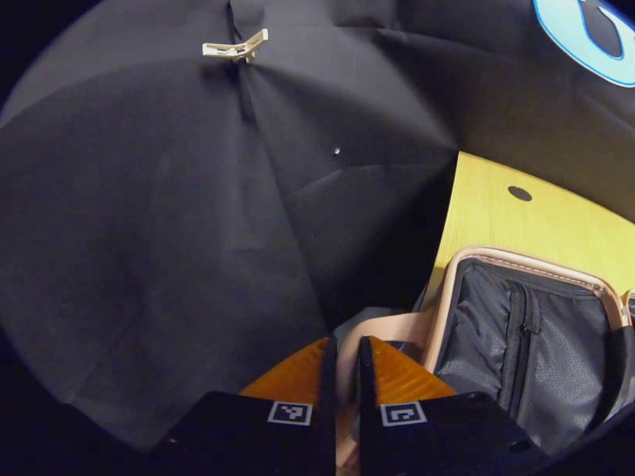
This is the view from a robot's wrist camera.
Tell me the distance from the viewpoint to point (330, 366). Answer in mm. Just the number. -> 102
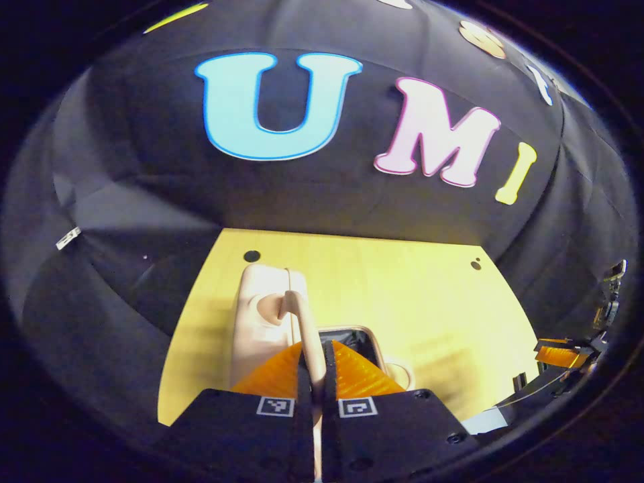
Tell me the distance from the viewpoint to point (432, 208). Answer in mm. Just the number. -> 643
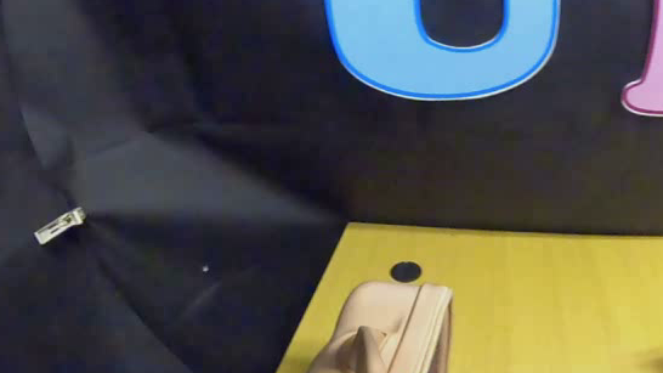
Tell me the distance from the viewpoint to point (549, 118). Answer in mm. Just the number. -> 490
